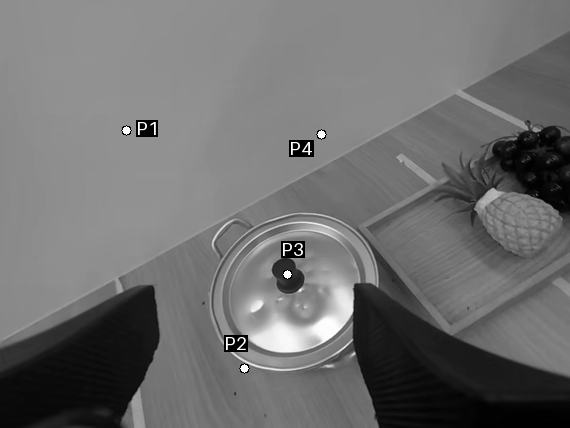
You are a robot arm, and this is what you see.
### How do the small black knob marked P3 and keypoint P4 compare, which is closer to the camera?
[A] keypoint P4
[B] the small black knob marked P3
B

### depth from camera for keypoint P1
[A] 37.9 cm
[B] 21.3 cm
A

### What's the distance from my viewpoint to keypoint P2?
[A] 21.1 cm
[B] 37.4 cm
B

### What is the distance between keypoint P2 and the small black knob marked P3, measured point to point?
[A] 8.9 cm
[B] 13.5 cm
B

